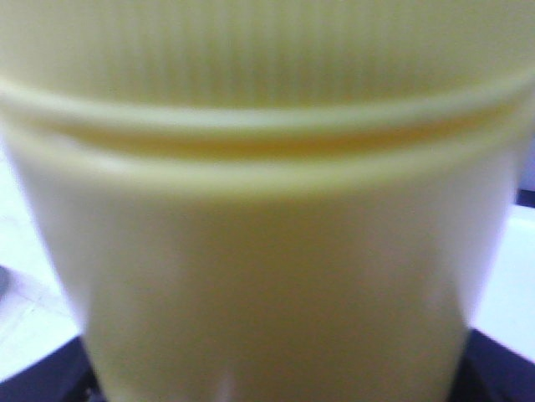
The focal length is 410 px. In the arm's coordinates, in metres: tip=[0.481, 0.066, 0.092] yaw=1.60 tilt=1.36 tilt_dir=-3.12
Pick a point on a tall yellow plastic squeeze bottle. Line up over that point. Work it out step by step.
Tall yellow plastic squeeze bottle: pixel (270, 184)
Where the gripper would land: (275, 304)
Gap right in the picture ≈ -0.001 m
Gap up in the picture ≈ 0.016 m
Picture right, in the arm's axes = (cos(yaw), sin(yaw)) = (cos(1.60), sin(1.60)) = (-0.029, 1.000)
Picture up, in the arm's axes = (-sin(yaw), cos(yaw)) = (-1.000, -0.029)
Move = gap right * picture right + gap up * picture up = -0.001 * (-0.029, 1.000) + 0.016 * (-1.000, -0.029) = (-0.016, -0.001) m
Target = tip + move = (0.481, 0.066) + (-0.016, -0.001) = (0.465, 0.065) m
Length of the move = sqrt((-0.016)^2 + (-0.001)^2) = 0.016 m
Lined up to begin with (within 0.02 m)? 0.016 < 0.02, so yes
